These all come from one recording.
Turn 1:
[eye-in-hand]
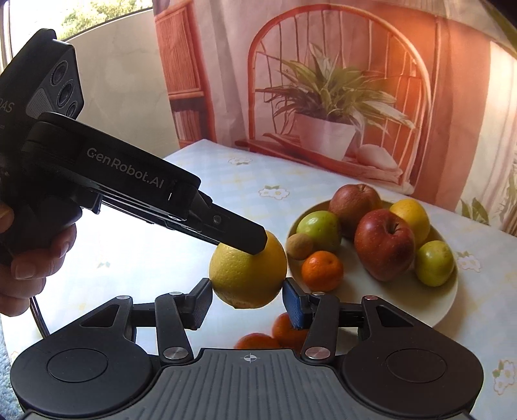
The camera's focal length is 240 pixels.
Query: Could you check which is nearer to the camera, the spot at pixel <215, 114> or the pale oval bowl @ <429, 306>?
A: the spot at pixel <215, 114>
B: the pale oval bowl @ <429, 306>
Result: B
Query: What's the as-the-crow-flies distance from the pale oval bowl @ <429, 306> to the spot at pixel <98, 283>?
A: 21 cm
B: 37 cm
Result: B
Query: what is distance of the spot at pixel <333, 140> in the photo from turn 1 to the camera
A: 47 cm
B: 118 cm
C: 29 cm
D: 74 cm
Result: A
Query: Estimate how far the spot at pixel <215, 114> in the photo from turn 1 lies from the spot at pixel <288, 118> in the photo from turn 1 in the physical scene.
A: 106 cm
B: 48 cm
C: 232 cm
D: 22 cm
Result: D
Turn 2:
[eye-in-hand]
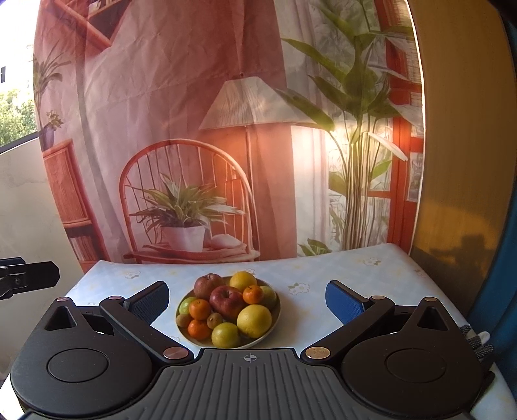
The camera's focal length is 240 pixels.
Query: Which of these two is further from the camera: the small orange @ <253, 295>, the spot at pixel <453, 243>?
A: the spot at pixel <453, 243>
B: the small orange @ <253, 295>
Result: A
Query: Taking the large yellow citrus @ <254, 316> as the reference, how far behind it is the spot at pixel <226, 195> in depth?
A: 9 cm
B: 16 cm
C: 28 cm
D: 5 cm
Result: C
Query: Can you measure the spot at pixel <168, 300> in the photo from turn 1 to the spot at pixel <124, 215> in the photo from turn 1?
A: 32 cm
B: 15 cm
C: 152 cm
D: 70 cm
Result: A
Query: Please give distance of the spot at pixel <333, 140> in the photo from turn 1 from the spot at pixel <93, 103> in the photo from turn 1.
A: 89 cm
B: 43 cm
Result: A
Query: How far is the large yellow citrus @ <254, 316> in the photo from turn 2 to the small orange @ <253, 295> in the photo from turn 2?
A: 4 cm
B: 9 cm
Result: A
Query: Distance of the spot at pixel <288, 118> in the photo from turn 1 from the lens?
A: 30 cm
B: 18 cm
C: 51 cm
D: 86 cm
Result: C
